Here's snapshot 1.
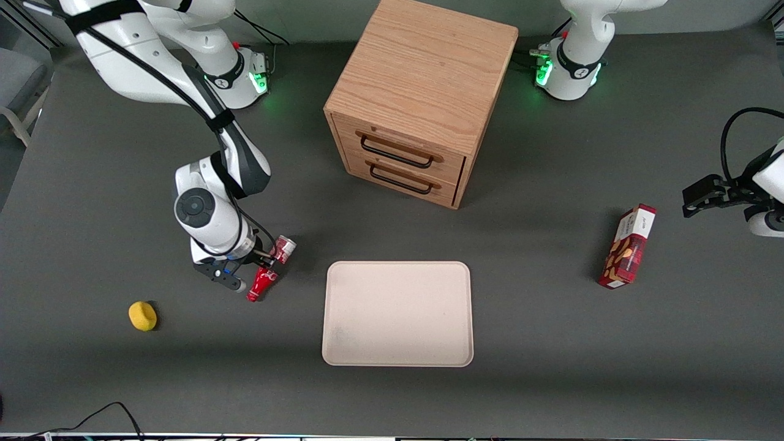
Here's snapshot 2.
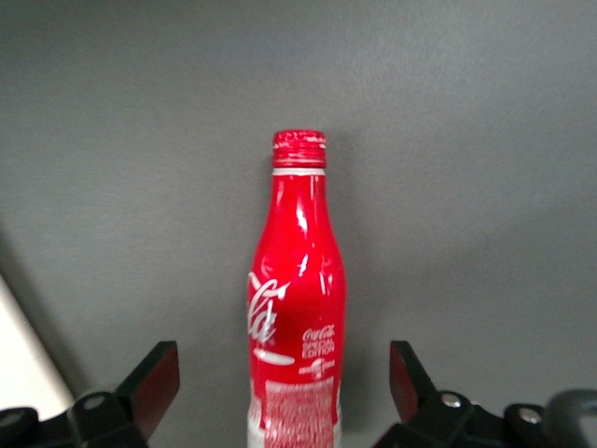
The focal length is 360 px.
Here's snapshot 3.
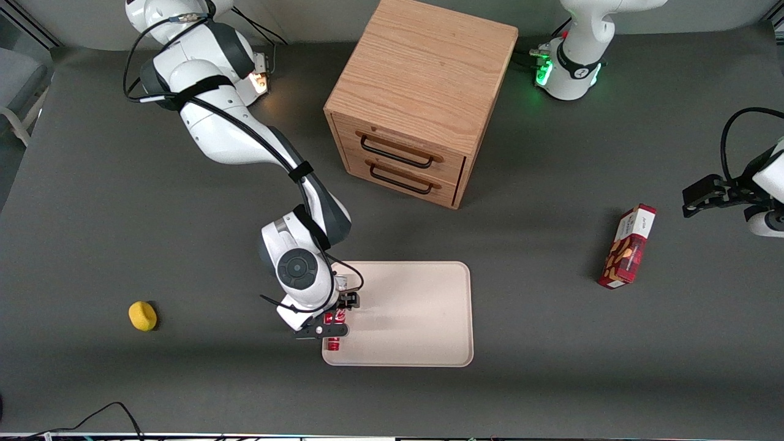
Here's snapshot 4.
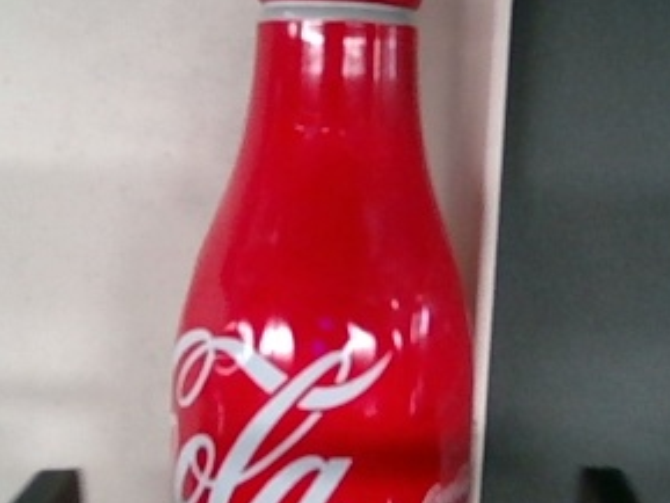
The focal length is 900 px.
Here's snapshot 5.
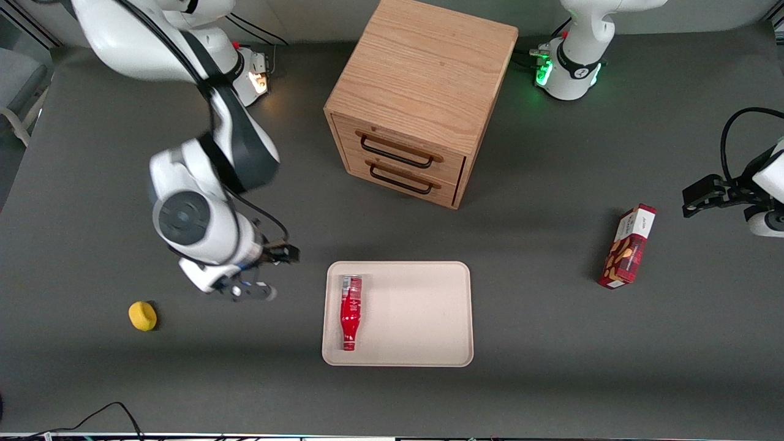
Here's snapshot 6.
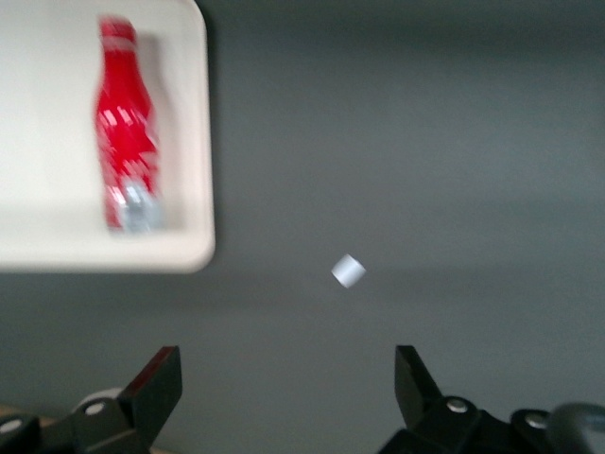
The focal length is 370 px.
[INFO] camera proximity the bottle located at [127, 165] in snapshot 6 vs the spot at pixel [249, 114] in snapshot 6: the bottle located at [127, 165] in snapshot 6
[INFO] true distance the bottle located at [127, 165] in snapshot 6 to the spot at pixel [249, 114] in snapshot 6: 13 cm
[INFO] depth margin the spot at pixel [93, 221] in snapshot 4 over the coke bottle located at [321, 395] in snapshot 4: 5 cm
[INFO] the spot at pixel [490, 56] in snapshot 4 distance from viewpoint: 19 cm
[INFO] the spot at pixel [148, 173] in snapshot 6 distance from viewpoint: 31 cm
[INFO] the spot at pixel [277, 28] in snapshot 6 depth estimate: 35 cm
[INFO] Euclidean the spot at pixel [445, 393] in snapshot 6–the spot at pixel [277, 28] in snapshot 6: 46 cm
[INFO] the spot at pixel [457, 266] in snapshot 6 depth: 42 cm
